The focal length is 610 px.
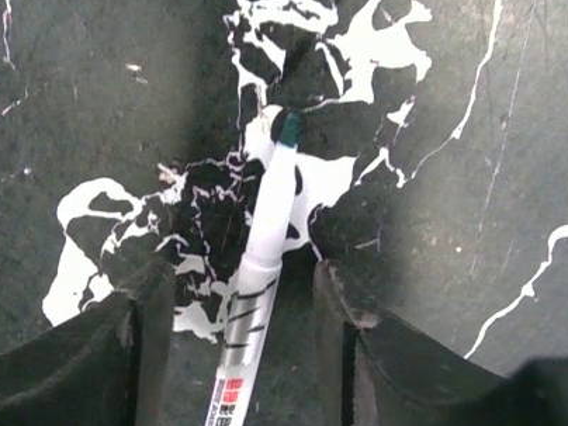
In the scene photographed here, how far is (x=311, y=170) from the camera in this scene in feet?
0.467

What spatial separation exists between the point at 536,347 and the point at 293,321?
0.204ft

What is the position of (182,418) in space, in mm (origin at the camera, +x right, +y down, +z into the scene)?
(-29, 59, 175)

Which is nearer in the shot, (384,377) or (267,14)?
(384,377)

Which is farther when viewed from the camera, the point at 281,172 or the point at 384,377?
the point at 281,172

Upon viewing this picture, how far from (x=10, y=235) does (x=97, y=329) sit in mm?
73

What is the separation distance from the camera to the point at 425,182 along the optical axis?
141 millimetres

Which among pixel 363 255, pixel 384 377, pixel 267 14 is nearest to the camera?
pixel 384 377

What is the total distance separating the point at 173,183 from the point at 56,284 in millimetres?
45

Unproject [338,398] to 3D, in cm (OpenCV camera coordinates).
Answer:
(0.8, 2.9, 9.7)

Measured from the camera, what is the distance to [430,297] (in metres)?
0.153

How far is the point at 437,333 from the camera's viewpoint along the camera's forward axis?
0.157m

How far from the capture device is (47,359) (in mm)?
85

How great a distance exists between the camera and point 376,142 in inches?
5.46

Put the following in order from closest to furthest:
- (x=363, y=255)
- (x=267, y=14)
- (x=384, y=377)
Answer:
(x=384, y=377) < (x=267, y=14) < (x=363, y=255)

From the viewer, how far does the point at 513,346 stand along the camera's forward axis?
0.157m

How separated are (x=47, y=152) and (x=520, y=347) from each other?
0.420 feet

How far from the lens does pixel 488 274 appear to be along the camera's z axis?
0.491ft

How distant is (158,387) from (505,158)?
0.090 m

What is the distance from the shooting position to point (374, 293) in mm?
154

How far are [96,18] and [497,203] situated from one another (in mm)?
100

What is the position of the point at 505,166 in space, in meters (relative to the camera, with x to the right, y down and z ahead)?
(0.050, -0.011, 0.138)
